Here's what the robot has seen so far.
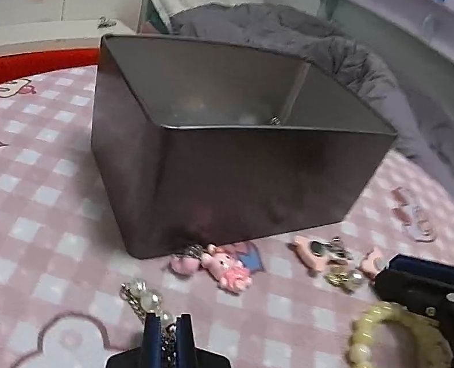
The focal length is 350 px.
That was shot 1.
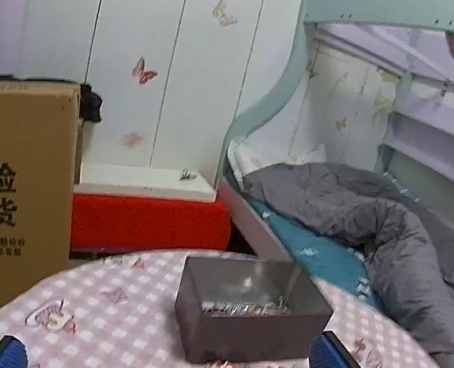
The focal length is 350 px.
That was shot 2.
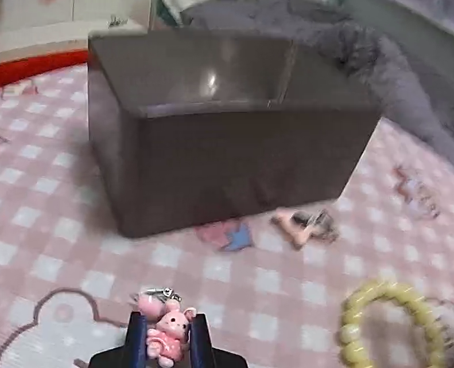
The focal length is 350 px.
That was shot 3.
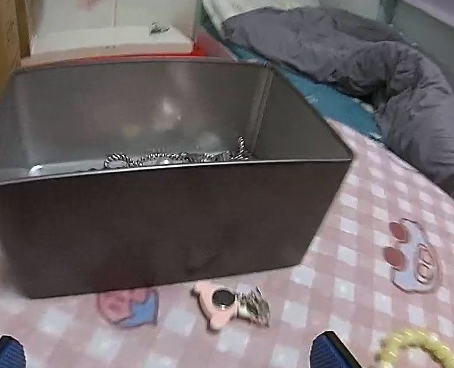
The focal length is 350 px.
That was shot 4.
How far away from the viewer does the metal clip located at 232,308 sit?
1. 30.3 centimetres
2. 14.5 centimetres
2. 14.5 centimetres
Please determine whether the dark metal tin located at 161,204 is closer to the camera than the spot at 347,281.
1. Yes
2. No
1. Yes
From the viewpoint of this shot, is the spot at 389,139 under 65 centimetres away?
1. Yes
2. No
2. No
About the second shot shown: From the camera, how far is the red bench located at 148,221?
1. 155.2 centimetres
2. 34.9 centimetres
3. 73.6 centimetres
1. 155.2 centimetres
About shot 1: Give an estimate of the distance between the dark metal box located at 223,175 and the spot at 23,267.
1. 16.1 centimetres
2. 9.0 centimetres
2. 9.0 centimetres
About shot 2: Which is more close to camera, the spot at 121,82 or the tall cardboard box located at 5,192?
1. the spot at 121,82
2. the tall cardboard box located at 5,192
2. the tall cardboard box located at 5,192
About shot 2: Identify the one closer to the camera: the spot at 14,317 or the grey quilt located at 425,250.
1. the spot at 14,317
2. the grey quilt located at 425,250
1. the spot at 14,317
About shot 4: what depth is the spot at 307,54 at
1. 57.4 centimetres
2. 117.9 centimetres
2. 117.9 centimetres
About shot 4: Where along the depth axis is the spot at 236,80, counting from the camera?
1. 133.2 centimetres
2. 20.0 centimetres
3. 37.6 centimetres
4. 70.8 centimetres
2. 20.0 centimetres
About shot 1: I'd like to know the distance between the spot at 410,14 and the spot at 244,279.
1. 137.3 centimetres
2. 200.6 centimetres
2. 200.6 centimetres
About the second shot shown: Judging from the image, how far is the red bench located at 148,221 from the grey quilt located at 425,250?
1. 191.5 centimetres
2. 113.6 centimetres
2. 113.6 centimetres
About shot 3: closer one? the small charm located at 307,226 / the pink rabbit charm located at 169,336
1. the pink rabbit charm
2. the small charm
1. the pink rabbit charm
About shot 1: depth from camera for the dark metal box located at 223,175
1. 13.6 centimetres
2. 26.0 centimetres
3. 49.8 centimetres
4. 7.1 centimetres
1. 13.6 centimetres
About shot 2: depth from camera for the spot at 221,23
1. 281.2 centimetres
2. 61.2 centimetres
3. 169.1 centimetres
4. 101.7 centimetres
3. 169.1 centimetres
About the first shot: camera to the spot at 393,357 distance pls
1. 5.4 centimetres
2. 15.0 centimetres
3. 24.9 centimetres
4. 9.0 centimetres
2. 15.0 centimetres
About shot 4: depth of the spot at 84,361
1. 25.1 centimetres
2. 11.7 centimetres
2. 11.7 centimetres
